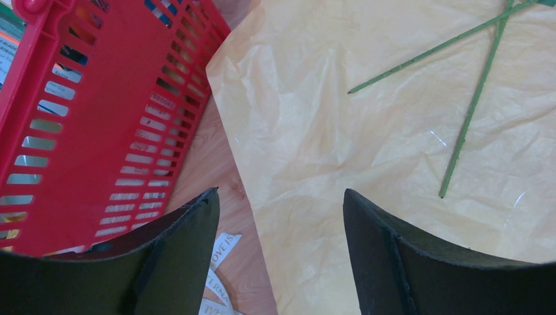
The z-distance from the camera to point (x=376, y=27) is 0.34 m.
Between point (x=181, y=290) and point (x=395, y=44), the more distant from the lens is point (x=395, y=44).
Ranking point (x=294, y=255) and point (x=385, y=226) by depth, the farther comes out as point (x=294, y=255).
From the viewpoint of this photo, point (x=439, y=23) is 0.32 m away.
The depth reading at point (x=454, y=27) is 0.31 m.
